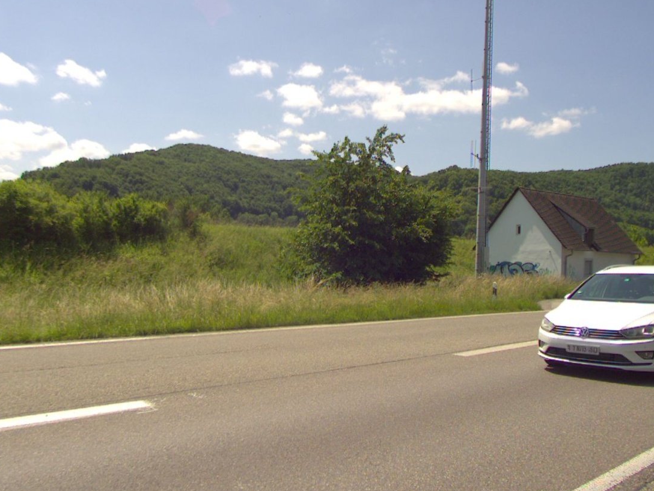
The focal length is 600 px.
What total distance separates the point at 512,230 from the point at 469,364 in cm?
3627

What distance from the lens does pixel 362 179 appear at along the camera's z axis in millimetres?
27991

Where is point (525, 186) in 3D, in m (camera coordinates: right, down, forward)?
(13.92, -3.99, 43.15)

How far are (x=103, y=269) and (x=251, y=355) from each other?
61.6 feet

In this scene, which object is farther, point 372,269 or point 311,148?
point 311,148

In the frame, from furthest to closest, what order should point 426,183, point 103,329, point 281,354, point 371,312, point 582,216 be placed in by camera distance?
point 582,216 → point 426,183 → point 371,312 → point 103,329 → point 281,354

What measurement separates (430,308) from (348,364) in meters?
10.8

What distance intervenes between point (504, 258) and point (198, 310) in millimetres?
33671

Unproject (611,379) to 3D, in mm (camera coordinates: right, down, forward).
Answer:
(3776, 1725, 8128)

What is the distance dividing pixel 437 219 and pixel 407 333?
2097 centimetres

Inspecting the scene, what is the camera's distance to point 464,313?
63.4 ft

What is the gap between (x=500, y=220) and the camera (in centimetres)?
4450

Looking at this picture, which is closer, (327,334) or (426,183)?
(327,334)

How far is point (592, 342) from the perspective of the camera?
8.44 metres

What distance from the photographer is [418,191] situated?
1352 inches

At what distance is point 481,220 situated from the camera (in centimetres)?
3816

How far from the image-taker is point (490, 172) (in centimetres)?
3821

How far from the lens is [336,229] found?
28.1m

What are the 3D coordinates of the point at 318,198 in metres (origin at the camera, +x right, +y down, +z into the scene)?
(-0.47, -2.27, 30.29)

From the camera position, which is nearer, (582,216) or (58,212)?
(58,212)

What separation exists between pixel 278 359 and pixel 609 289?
5.86m

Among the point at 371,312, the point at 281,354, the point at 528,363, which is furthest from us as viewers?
the point at 371,312

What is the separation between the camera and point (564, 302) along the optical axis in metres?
9.40
